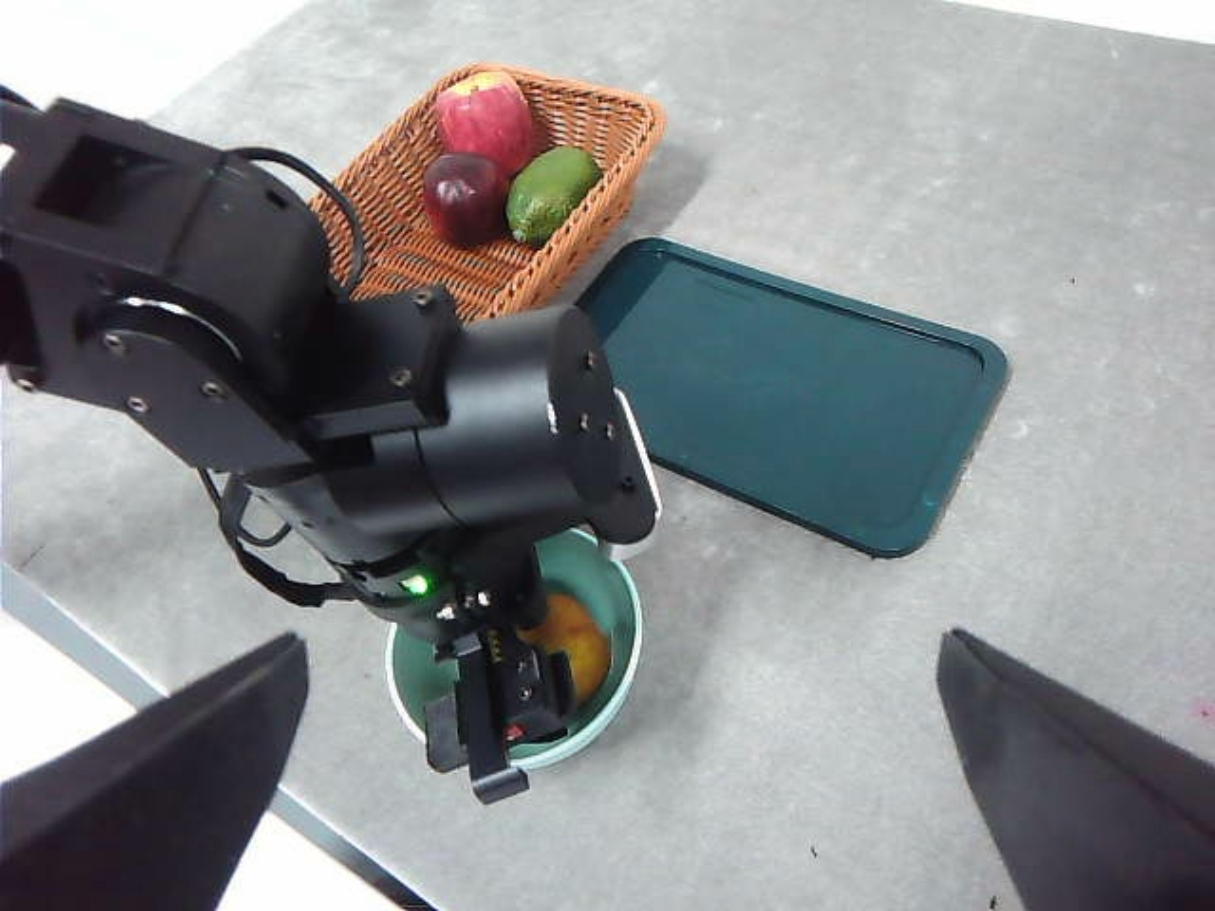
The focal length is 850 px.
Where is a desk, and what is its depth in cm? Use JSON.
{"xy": [1140, 287], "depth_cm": 53.2}
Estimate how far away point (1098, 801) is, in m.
0.09
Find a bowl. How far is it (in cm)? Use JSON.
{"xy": [612, 629], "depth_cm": 41.3}
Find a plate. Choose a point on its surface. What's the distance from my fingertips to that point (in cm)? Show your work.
Where the fingertips would meet: pixel (629, 658), depth ≈ 12.3 cm
Plate: pixel (798, 388), depth ≈ 51.9 cm
Forward = object depth - fingertip depth = 51.9 - 12.3 = 39.6 cm
Right of the fingertips ≈ 10.6 cm
Down from the fingertips ≈ -6.9 cm
Distance = √(forward² + right² + down²) = √(39.6² + 10.6² + (-6.9)²) = 41.6 cm
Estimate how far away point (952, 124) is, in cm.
64.4
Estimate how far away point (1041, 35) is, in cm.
69.2
